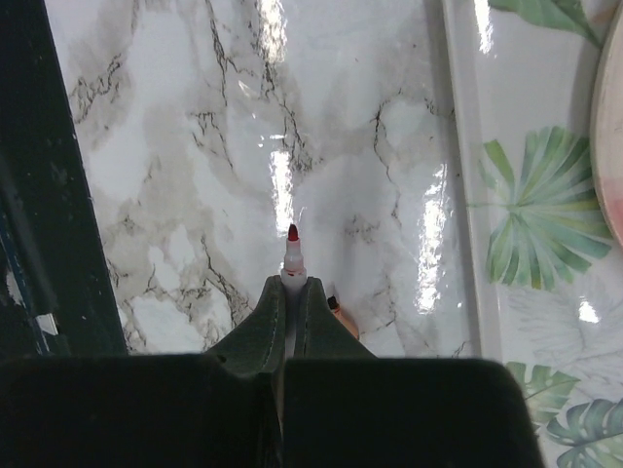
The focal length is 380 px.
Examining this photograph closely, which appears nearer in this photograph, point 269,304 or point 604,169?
point 269,304

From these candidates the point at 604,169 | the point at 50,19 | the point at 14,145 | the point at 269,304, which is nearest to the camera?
the point at 269,304

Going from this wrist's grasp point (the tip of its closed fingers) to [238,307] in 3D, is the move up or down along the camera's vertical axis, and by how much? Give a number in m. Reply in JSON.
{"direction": "down", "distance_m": 0.020}

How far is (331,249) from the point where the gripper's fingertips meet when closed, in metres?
0.044

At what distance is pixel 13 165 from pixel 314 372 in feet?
0.768

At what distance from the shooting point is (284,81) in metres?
0.163

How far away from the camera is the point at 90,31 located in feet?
0.549

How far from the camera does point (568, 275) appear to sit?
16.7 centimetres

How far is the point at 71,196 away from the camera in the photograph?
20.0 centimetres

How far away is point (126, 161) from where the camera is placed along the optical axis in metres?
0.188

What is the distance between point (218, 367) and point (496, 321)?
0.571 feet

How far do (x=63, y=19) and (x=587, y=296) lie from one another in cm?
26.4

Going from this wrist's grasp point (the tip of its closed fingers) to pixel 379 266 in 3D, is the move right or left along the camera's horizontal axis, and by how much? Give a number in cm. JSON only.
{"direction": "right", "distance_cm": 3.8}

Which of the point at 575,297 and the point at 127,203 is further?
the point at 127,203

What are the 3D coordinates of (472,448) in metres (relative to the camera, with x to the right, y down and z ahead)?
(0.012, 0.016, 0.029)

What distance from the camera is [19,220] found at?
21.1 cm

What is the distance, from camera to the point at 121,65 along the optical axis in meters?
0.171

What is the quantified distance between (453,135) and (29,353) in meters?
0.286

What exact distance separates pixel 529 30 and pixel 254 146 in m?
0.117

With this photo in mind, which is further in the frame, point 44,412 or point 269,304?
point 269,304

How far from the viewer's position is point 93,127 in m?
0.184

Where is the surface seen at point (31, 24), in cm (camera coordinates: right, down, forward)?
(-12.7, -9.5, 17.0)

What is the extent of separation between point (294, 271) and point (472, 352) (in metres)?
0.119

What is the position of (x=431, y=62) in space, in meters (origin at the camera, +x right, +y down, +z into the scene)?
(0.047, -0.069, 0.151)

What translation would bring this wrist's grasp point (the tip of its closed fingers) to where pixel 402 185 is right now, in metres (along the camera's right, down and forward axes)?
(0.046, -0.042, 0.022)

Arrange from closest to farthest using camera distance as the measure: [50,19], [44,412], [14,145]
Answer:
[44,412] < [50,19] < [14,145]

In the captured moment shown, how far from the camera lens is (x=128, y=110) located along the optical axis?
0.584 feet
